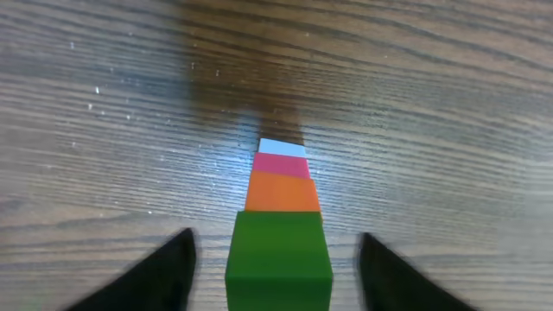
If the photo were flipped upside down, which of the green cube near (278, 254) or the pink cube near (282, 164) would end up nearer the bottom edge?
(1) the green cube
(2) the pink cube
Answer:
(2) the pink cube
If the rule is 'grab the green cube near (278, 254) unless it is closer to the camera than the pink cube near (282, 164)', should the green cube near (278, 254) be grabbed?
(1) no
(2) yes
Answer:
(1) no
